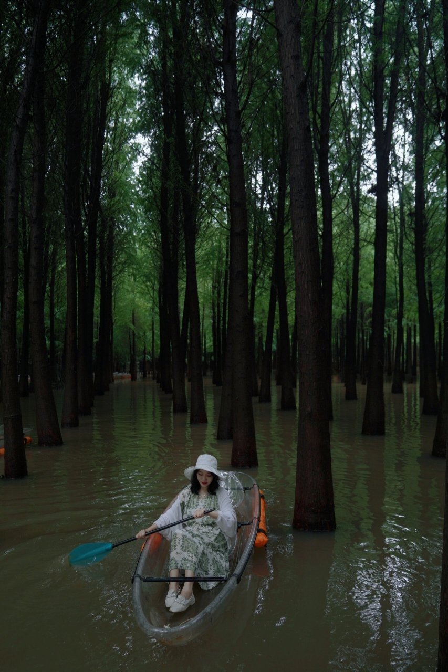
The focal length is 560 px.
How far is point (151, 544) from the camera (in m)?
4.83
